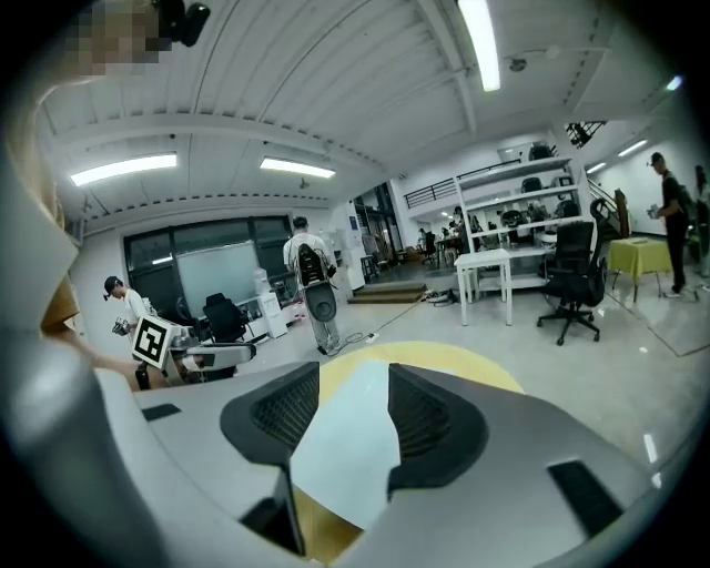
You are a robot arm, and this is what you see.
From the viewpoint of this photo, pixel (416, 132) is 2.23 m away.
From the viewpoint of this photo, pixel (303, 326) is 3.37 m away.
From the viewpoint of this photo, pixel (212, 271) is 2.95 m away.
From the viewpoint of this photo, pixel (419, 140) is 2.46 m away.
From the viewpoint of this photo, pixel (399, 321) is 2.50 m away.
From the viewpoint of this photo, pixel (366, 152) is 2.70 m away.
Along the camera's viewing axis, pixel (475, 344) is 1.41 m out.
